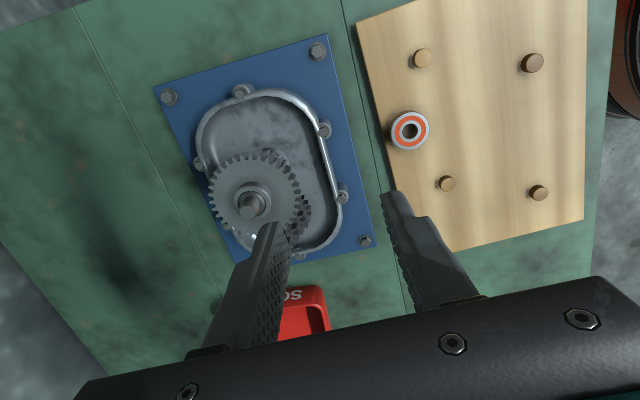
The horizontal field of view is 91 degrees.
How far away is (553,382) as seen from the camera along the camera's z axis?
0.145 ft

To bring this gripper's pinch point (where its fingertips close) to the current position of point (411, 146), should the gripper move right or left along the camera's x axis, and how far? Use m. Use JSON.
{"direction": "right", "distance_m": 0.071}

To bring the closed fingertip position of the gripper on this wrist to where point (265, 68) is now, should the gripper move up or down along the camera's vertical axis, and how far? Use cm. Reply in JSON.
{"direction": "up", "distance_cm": 11.7}

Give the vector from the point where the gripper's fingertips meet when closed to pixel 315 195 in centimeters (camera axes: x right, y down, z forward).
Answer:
(-1.1, -1.6, 13.5)

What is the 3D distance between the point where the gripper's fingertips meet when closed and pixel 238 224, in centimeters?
9.4

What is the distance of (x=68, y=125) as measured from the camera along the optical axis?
280 mm

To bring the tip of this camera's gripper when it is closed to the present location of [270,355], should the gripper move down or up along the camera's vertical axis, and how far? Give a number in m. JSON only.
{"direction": "down", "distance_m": 0.019}

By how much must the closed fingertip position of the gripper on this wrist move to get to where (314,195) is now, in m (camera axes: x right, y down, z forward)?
(-0.012, -0.016, 0.135)

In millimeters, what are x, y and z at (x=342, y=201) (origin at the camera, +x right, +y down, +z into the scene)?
(19, 1, 271)

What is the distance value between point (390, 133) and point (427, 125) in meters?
0.030

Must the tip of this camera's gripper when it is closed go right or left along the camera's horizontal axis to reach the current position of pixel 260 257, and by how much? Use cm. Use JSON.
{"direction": "left", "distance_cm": 3.0}

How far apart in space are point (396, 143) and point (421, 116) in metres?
0.029

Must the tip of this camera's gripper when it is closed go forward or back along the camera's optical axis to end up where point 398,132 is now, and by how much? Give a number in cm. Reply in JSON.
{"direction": "forward", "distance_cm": 10.8}

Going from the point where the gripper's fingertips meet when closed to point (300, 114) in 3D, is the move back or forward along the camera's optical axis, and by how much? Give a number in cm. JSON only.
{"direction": "forward", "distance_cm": 10.4}

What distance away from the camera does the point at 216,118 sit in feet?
0.843

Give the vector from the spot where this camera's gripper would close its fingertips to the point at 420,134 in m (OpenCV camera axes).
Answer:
(0.077, -0.067, 0.109)

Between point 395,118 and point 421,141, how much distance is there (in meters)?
0.030

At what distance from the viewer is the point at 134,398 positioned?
0.063 m

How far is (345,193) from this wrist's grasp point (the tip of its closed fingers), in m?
0.123

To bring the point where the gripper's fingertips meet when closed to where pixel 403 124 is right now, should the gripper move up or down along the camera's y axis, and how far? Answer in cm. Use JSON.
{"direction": "up", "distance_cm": 7.4}
